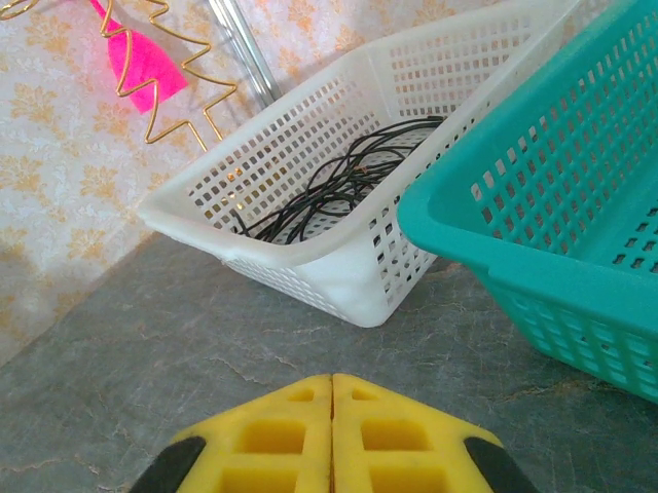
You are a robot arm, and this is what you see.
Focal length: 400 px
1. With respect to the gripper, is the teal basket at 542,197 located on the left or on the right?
right
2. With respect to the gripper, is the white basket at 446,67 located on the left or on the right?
right
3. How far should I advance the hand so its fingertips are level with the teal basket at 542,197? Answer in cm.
approximately 13.9 cm
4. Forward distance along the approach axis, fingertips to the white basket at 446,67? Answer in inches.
approximately 15.7 in
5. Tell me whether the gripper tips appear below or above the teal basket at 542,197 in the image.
below
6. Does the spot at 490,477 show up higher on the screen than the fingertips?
no
